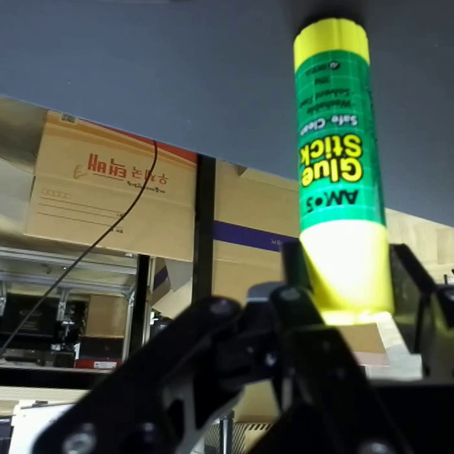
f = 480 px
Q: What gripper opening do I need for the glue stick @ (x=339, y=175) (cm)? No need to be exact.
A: 3 centimetres
